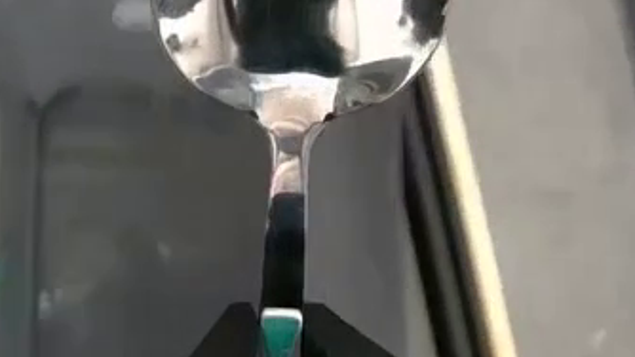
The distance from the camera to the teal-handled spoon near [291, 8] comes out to 10.1 cm.
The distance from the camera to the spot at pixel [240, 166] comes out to 28.5 cm.
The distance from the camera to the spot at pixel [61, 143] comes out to 26.2 cm.
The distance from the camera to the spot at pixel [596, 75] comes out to 154.2 cm.
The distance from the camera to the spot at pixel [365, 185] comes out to 30.3 cm.
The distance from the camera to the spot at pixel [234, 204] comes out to 28.1 cm.
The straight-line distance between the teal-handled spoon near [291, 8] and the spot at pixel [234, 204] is 18.7 cm.
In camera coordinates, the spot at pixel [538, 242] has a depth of 140.4 cm.
